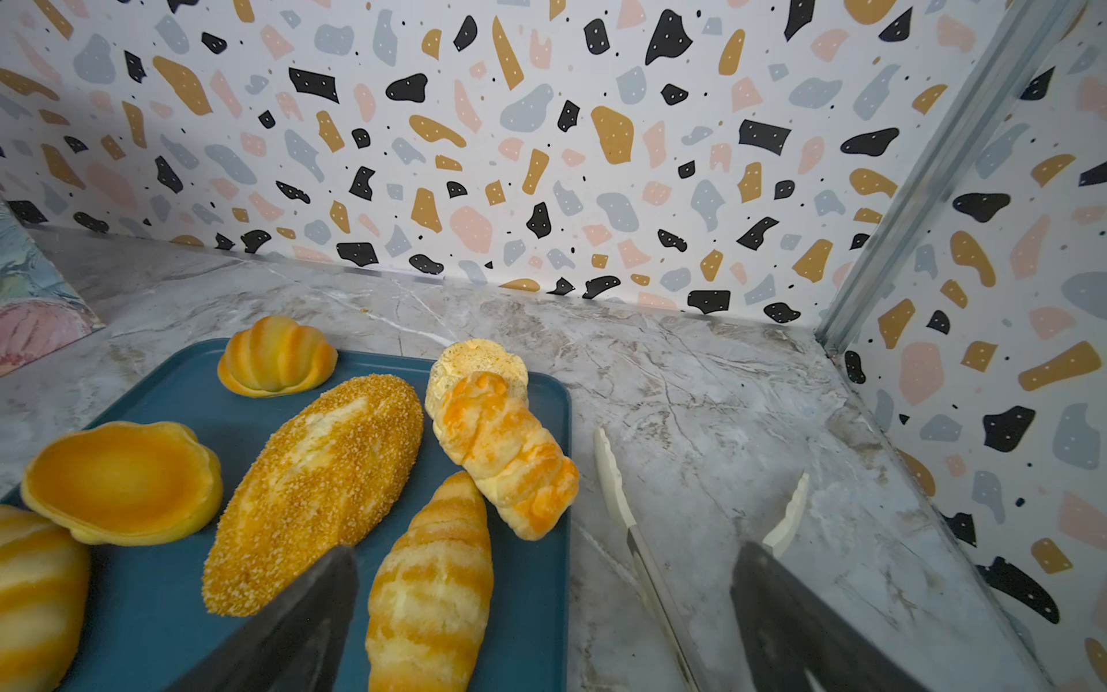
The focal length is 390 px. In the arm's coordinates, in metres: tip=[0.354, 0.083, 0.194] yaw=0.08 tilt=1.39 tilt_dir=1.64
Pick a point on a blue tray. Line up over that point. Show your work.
Blue tray: pixel (151, 630)
Going straight down, the gripper lands: below the image
Offset right in the image ≈ -0.211 m
Offset up in the image ≈ 0.041 m
Image right, in the arm's axes = (cos(yaw), sin(yaw)) = (cos(0.08), sin(0.08)) = (0.997, 0.080)
Image up, in the arm's axes = (-sin(yaw), cos(yaw)) = (-0.080, 0.997)
Move = offset right × image right + offset up × image up = -0.211 × (0.997, 0.080) + 0.041 × (-0.080, 0.997) = (-0.214, 0.024) m
New position = tip + move = (0.354, 0.083) + (-0.214, 0.024) = (0.140, 0.107) m
Length of the move = √((-0.214)² + 0.024²) = 0.215 m
Lined up already (within 0.02 m)? 0.215 ≥ 0.02, so no
